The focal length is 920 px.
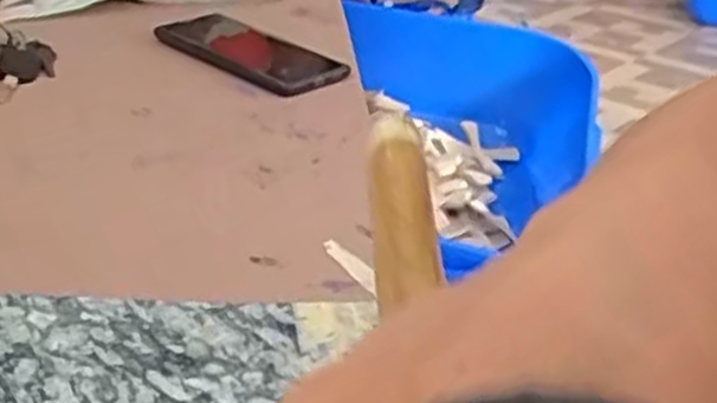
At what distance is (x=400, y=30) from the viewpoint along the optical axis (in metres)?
1.56

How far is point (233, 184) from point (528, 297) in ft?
1.28

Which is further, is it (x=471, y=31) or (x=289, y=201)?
(x=471, y=31)

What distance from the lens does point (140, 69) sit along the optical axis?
2.286ft

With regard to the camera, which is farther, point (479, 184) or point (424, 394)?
point (479, 184)

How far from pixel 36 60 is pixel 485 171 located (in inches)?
35.09

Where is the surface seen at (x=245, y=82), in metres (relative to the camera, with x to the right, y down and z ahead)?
(-0.086, -0.091, 0.693)

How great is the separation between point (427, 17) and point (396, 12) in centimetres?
6.5

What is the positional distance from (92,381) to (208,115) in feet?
1.09

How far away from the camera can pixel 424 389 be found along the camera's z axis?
0.522 ft

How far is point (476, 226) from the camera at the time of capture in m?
1.38

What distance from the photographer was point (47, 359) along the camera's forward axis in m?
0.33

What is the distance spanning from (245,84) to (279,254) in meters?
0.24

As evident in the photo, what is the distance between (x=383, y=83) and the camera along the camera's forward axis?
149.9 cm

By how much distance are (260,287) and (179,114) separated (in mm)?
211

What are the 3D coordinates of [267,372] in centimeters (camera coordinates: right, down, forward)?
(-3.4, 6.5, 34.8)

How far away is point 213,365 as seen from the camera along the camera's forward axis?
1.136 ft

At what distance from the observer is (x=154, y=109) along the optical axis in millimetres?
635

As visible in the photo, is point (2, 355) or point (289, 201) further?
point (289, 201)

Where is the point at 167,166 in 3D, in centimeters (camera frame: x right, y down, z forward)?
(-11.8, -2.2, 56.0)

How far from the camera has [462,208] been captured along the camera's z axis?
1380 mm

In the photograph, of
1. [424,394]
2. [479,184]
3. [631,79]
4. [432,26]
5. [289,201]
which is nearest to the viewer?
[424,394]

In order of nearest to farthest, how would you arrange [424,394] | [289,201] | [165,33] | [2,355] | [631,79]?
[424,394] → [2,355] → [289,201] → [165,33] → [631,79]
